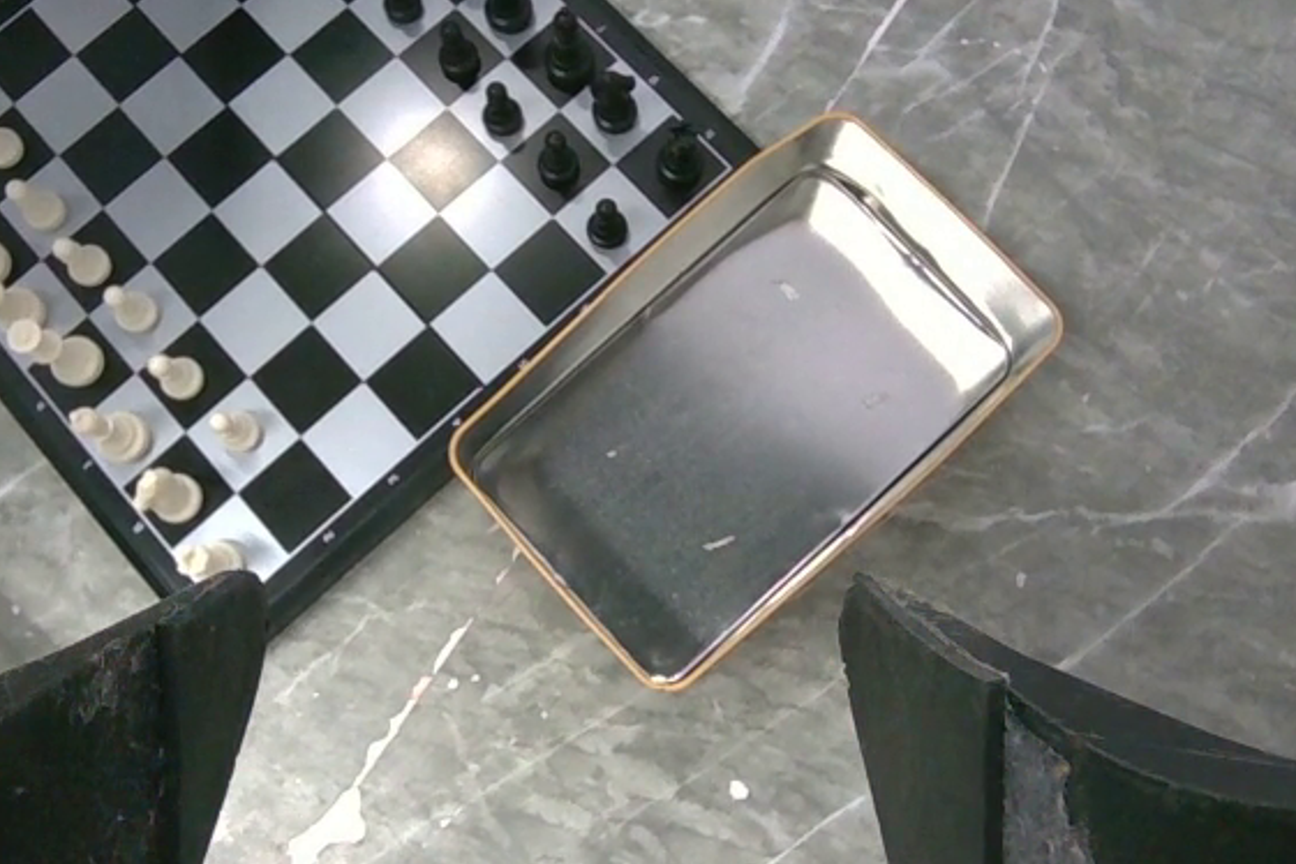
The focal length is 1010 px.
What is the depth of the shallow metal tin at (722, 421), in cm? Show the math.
Real span ≈ 19.6 cm
Endpoints: (552, 583), (949, 206)
Span in the image = √((949 - 552)² + (583 - 206)²) = 547 px
Distance from the camera = focal length × real span / span in the image = 1010 × 19.6 / 547 = 36.2 cm
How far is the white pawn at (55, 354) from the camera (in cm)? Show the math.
Real span ≈ 3.6 cm
Endpoints: (8, 339), (103, 370)
Span in the image = √((103 - 8)² + (370 - 339)²) = 100 px
Distance from the camera = focal length × real span / span in the image = 1010 × 3.6 / 100 = 36.4 cm
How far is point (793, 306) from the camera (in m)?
0.389
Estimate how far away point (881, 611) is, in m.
0.128
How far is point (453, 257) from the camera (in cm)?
38.6
